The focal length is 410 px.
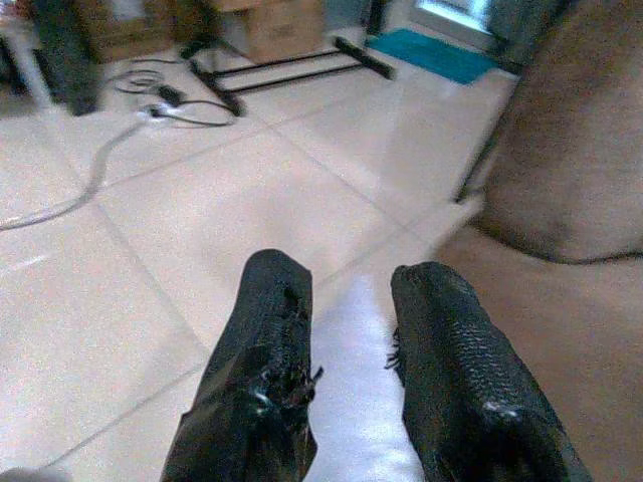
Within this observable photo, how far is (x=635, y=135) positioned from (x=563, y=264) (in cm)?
14.0

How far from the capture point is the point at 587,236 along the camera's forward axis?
0.413 m

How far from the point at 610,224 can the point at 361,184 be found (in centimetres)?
69.5

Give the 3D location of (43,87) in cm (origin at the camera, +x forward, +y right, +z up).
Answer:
(116.1, -81.9, 44.5)

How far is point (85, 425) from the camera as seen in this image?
2.067 feet

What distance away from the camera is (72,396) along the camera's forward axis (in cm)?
65.8

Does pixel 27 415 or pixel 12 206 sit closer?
pixel 27 415

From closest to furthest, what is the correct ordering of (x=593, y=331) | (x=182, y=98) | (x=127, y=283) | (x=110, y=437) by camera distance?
1. (x=593, y=331)
2. (x=110, y=437)
3. (x=127, y=283)
4. (x=182, y=98)

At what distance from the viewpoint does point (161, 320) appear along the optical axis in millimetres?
760

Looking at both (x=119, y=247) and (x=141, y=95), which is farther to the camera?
(x=141, y=95)

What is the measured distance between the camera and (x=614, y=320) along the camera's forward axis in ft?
1.212

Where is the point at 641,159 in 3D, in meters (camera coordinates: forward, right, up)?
(0.365, 0.288, 0.074)

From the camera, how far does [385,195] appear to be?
3.418 ft

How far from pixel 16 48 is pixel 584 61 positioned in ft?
4.259

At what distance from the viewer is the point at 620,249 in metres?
0.439

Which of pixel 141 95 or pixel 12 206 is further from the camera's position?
pixel 141 95

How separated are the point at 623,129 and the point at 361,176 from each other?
2.490ft

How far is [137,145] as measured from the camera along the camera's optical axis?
43.48 inches

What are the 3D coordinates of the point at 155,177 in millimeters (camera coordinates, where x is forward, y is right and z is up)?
(1021, -431, 160)

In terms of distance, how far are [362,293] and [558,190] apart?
0.214m

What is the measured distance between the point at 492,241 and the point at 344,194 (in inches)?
23.78

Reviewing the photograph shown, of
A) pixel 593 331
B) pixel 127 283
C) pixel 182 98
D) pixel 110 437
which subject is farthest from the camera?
pixel 182 98

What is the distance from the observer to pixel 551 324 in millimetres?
364
